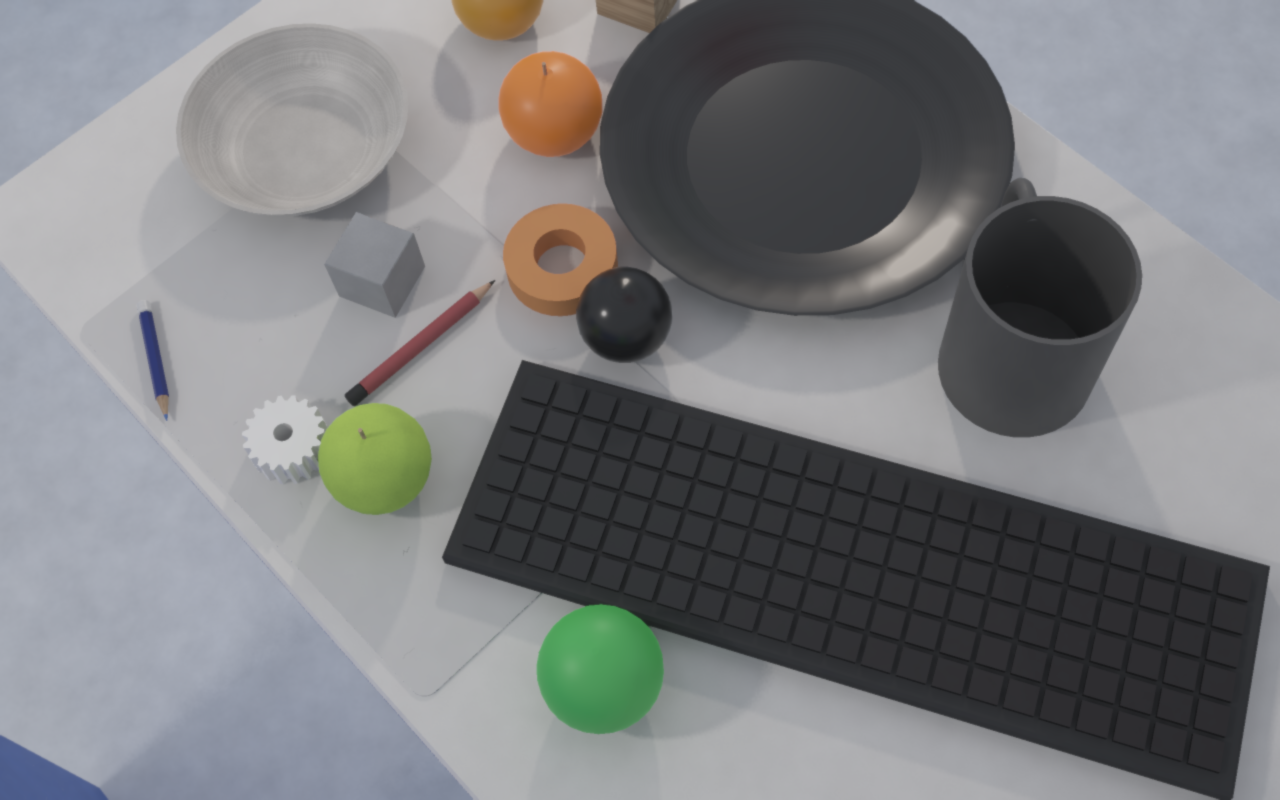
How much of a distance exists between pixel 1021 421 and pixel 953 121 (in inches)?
8.52

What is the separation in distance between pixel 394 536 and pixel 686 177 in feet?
0.960

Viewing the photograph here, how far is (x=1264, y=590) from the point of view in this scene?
2.628 ft

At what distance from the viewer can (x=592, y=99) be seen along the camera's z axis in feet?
3.041

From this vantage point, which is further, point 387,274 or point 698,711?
point 387,274

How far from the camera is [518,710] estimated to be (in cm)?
80.8

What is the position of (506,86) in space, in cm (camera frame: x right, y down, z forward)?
(-8.3, -19.5, 92.8)

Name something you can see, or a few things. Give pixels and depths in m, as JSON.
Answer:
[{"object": "pen", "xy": [416, 345], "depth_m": 0.897}, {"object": "pencil", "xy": [153, 355], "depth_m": 0.904}]

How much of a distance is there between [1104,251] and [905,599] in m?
0.217

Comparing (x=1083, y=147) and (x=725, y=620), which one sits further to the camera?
(x=1083, y=147)

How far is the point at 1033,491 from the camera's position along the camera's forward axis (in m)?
0.848

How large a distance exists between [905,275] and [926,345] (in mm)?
44

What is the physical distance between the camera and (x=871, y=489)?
0.837 metres

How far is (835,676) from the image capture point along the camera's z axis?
793 mm

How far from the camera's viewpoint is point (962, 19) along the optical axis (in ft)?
6.908

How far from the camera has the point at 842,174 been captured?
37.11 inches

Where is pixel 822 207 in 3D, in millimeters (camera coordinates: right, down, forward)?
(114, -120, 933)

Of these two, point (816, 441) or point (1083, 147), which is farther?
point (1083, 147)
